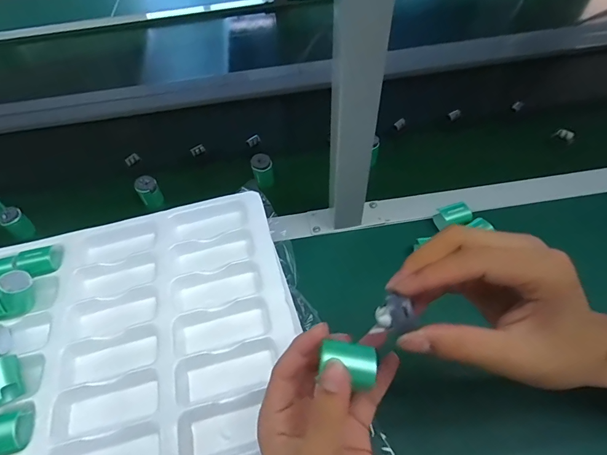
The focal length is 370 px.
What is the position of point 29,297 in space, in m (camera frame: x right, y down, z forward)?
(-0.292, 0.074, 0.378)

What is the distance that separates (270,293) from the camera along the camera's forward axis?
1.201 feet

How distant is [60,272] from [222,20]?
2.459 ft

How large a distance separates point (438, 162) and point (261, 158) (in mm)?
499

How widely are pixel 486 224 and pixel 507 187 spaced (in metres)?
0.122

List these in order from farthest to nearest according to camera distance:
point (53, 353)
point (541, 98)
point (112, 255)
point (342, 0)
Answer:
point (541, 98) > point (112, 255) > point (53, 353) > point (342, 0)

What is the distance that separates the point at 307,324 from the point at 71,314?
0.805ft

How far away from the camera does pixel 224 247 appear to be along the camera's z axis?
407 mm

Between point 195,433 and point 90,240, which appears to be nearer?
point 195,433

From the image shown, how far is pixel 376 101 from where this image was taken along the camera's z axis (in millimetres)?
336

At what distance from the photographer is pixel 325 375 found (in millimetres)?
230

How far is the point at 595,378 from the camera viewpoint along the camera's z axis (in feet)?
0.761

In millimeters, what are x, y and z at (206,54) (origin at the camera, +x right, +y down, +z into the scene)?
(-218, -390, 810)

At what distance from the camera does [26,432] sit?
0.306 metres

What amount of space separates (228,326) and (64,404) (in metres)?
0.157

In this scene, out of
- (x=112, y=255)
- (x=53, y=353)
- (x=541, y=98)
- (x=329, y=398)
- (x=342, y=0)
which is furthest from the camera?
(x=541, y=98)

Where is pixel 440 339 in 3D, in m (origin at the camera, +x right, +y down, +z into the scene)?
(0.081, 0.066, 0.221)

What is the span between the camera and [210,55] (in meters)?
0.799

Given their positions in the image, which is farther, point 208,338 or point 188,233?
point 188,233

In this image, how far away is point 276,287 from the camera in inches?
14.56

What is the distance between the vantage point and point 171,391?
12.52 inches

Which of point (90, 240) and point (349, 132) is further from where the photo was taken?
point (90, 240)
